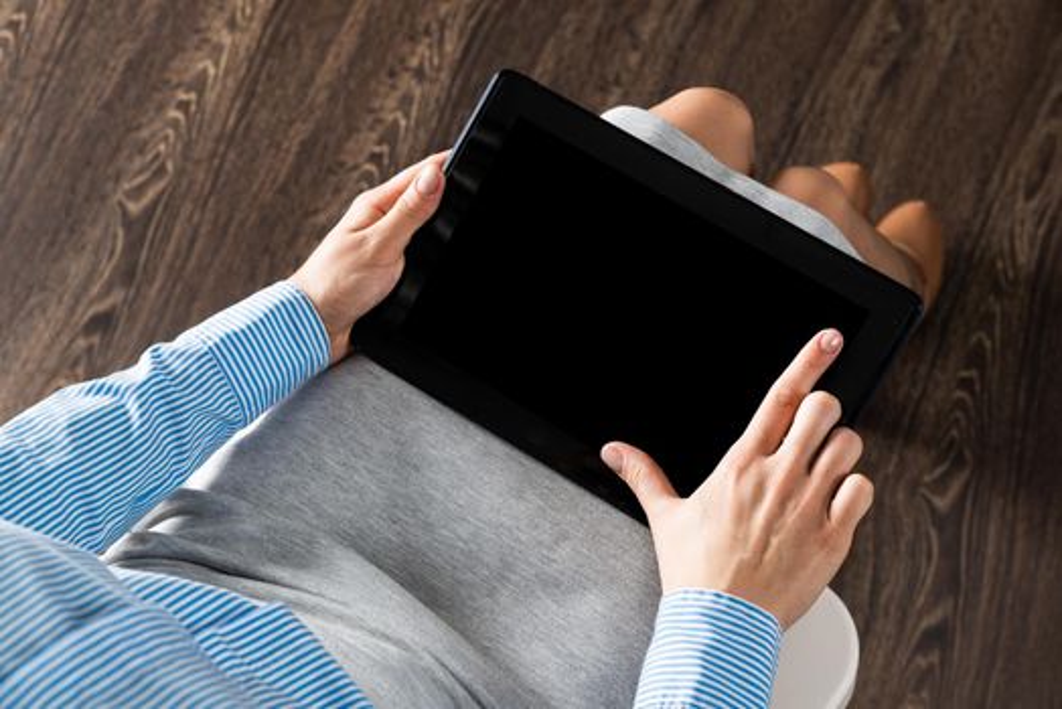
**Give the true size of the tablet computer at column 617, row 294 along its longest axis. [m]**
approximately 0.267 metres

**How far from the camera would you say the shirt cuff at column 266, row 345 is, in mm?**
approximately 887 millimetres

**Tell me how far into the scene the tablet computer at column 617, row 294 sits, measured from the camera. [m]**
approximately 0.894 metres

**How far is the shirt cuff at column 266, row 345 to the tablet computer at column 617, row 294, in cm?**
approximately 19.1 centimetres

